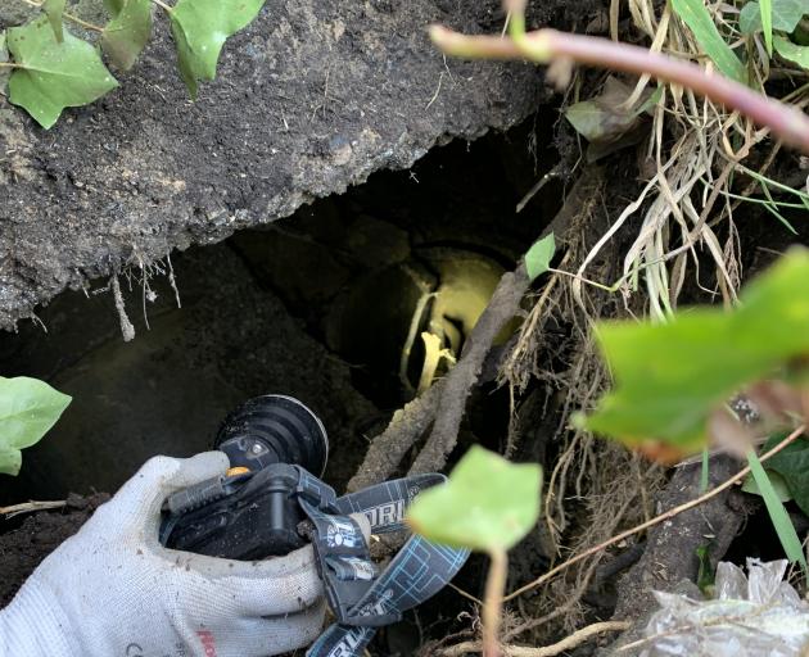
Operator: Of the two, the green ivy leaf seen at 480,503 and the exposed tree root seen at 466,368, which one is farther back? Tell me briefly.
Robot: The exposed tree root.
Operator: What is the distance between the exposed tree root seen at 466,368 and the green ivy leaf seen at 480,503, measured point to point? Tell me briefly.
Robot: roughly 51.7 cm
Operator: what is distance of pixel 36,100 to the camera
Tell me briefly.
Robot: The depth is 78.7 cm.
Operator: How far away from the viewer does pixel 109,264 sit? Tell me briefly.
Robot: About 82.7 cm.
